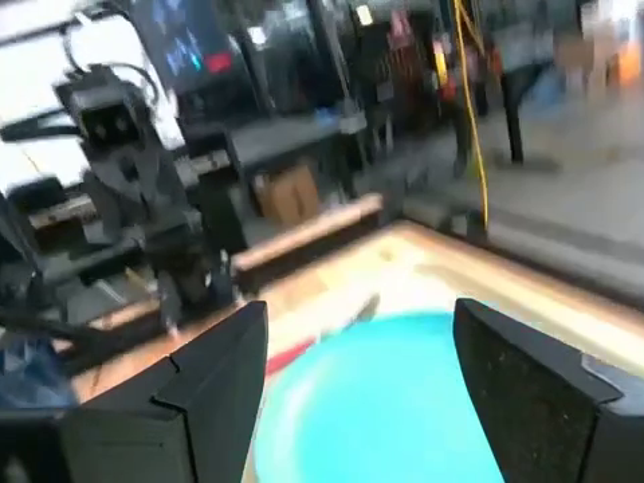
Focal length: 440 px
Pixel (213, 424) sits 6.8 centimeters from the camera.
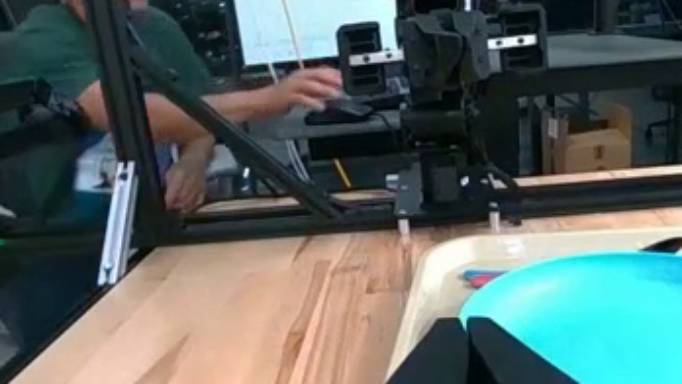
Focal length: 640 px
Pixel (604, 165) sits 322.4 centimeters from the camera.
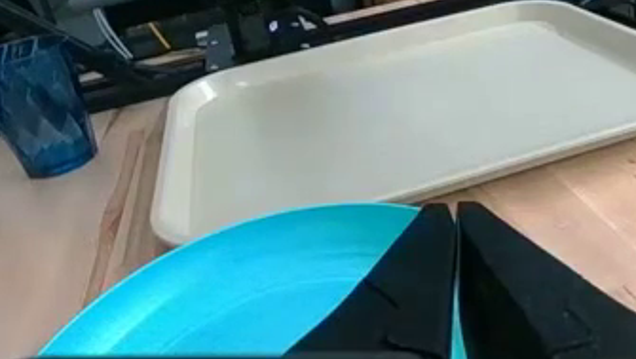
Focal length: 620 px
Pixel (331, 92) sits 63.0 centimeters from the camera.
